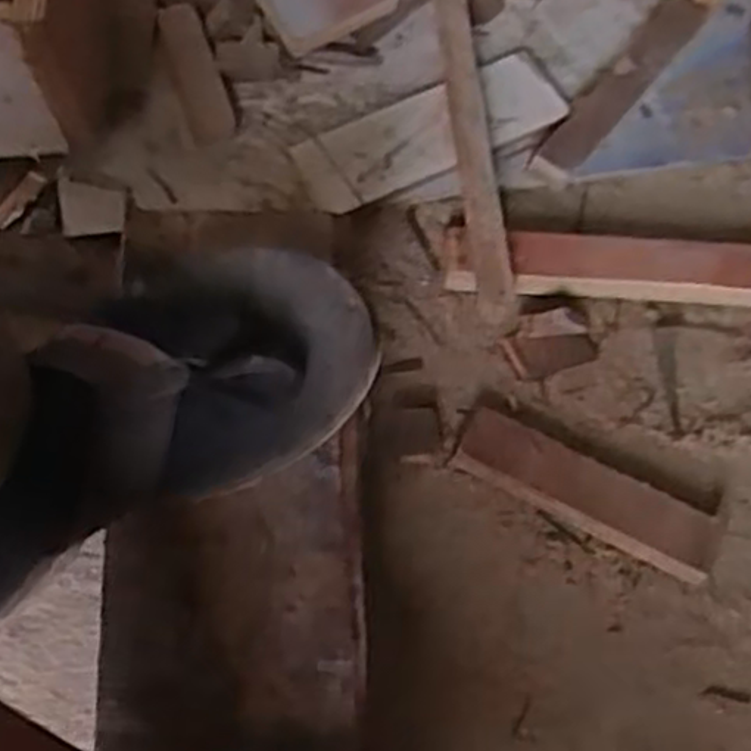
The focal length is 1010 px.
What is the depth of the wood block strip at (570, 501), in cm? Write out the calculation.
Endpoints: (459, 435), (718, 554)
True span ≈ 15.8 cm
Span in pixels = sqrt((718 - 459)^2 + (554 - 435)^2) = 285 px
Depth = focal length * true span / span in pixels = 1010 * 15.8 / 285 = 56.0 cm
